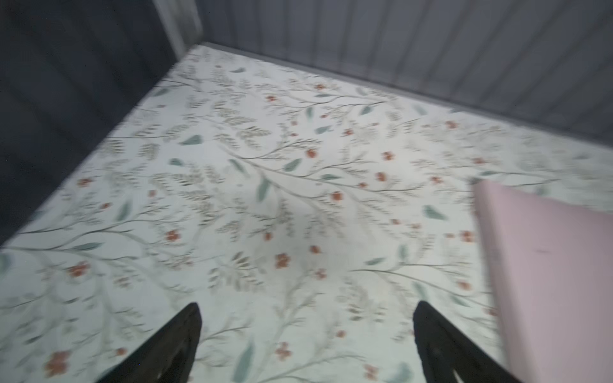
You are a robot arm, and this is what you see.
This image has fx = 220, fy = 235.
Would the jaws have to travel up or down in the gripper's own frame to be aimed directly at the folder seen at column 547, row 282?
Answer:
down
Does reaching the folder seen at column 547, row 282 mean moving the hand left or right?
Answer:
right
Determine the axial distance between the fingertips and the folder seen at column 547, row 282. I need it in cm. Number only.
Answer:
12
